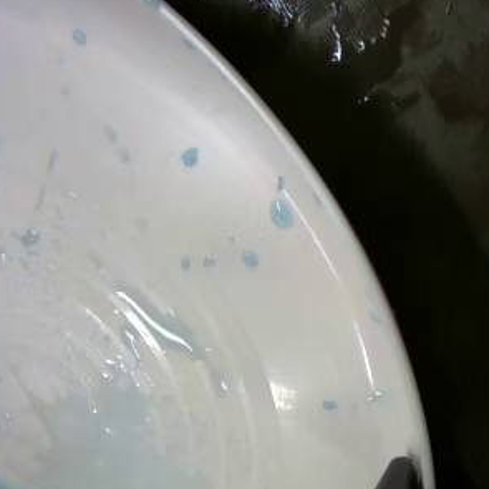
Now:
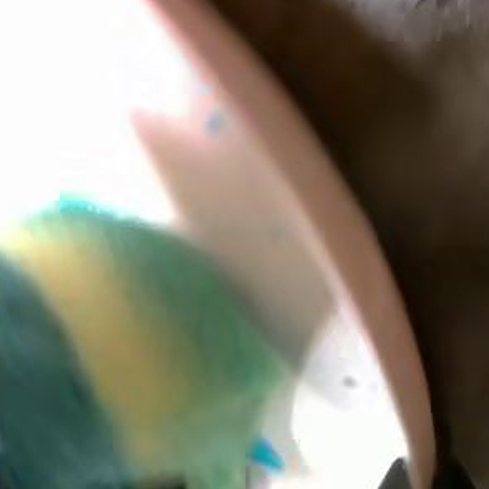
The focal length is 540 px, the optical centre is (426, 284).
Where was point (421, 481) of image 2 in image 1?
on the gripper
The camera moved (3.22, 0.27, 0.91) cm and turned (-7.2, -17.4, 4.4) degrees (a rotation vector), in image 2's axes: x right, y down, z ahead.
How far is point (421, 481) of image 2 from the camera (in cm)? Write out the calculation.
Match in image 1: it moves with the camera, so can't triangulate
Depth by eye ≈ 8.3 cm
